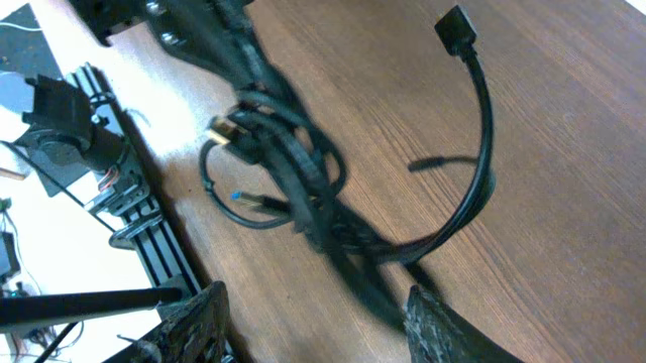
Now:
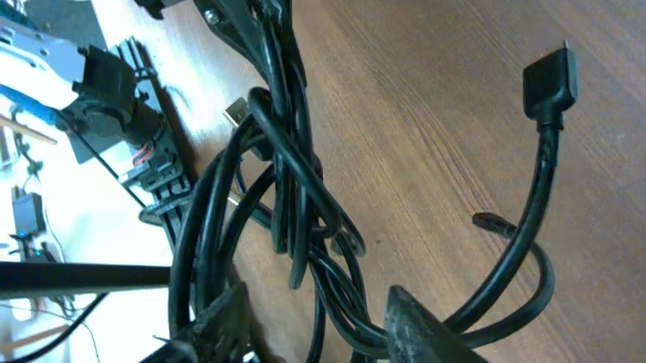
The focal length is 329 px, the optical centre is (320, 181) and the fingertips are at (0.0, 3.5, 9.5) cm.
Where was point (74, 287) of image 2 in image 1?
[46, 319]
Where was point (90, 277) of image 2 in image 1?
[63, 306]
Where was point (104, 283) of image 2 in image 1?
[77, 312]
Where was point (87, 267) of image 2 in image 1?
[60, 297]
